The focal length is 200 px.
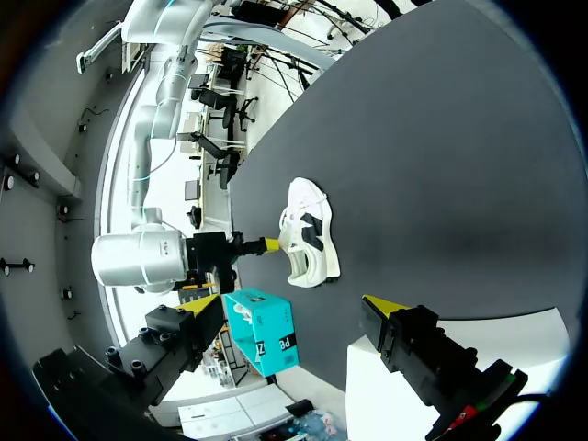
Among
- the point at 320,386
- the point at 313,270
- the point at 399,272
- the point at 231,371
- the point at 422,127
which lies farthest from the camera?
the point at 231,371

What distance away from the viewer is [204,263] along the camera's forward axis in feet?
1.008

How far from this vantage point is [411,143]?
11.45 inches

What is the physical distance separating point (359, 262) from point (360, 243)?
0.042m

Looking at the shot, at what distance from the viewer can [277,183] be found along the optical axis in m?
0.704

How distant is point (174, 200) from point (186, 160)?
833 millimetres

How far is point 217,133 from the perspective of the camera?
3587 millimetres

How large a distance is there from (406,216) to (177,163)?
3812 mm

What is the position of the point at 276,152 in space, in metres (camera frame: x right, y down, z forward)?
(-0.061, -0.282, 0.708)

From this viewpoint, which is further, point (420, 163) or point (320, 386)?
point (320, 386)

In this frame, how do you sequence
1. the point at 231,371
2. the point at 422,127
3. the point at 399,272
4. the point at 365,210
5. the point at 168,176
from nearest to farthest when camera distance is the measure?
the point at 422,127 → the point at 399,272 → the point at 365,210 → the point at 231,371 → the point at 168,176

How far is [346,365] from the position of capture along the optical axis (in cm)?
43.4

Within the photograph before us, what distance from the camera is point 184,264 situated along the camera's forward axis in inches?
11.43

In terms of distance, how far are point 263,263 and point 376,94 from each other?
2.488 feet

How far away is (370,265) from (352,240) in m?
0.075

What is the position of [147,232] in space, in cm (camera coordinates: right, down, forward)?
(-25.1, 1.3, 26.9)

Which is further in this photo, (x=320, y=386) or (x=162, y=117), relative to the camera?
(x=320, y=386)

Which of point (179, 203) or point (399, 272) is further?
point (179, 203)

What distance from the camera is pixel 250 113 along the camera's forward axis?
9.696 feet

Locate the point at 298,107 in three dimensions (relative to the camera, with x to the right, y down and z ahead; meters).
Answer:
(0.021, -0.399, 0.573)

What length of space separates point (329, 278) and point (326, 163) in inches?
11.98

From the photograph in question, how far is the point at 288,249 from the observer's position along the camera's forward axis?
18.29 inches

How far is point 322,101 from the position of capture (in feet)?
1.554
